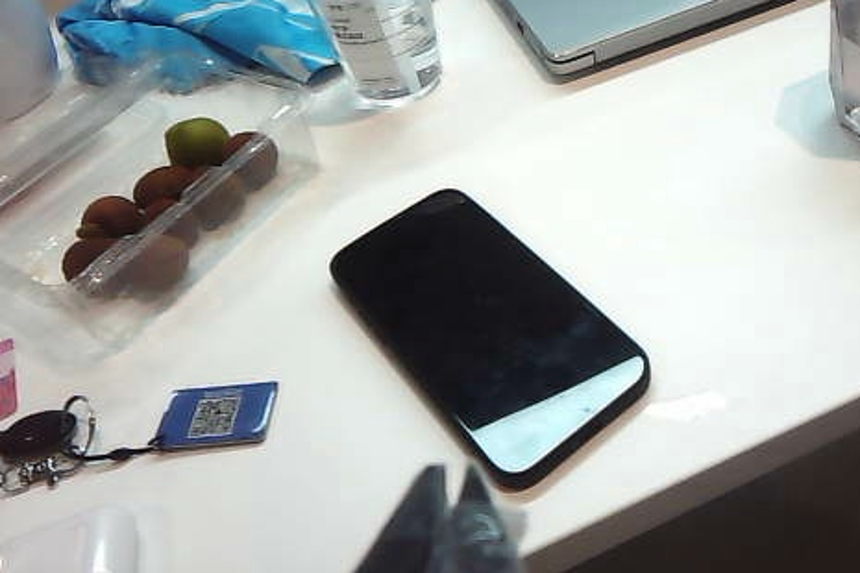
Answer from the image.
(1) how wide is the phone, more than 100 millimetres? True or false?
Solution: false
